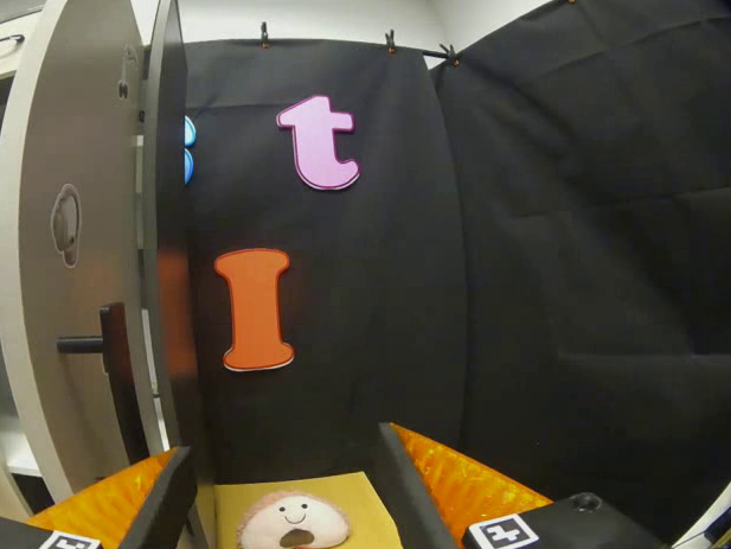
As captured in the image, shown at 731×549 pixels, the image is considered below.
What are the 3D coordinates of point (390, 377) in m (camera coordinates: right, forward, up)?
(0.070, 0.914, -0.287)

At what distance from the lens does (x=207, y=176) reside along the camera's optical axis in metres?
0.784

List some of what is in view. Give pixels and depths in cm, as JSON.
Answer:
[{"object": "black cloth wall", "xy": [583, 267], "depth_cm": 77.7}, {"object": "round plush toy", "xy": [293, 525], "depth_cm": 52.5}]

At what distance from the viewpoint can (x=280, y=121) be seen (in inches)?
33.20

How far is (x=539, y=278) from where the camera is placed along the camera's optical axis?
34.12 inches

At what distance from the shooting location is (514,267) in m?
0.919

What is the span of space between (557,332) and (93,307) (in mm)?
905

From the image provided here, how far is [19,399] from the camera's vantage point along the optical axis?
0.107 meters

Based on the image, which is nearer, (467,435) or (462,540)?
(462,540)

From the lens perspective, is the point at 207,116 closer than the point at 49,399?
No

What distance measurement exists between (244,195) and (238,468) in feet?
2.468

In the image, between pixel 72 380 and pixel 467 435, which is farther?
pixel 467 435

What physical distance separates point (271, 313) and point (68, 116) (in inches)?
27.58

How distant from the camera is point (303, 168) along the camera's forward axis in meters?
0.859

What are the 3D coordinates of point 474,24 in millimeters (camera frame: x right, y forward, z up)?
(494, 1112, 1064)

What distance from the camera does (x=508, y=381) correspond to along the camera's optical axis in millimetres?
910

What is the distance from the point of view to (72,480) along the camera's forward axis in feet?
0.391

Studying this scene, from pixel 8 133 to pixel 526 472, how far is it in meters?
1.154
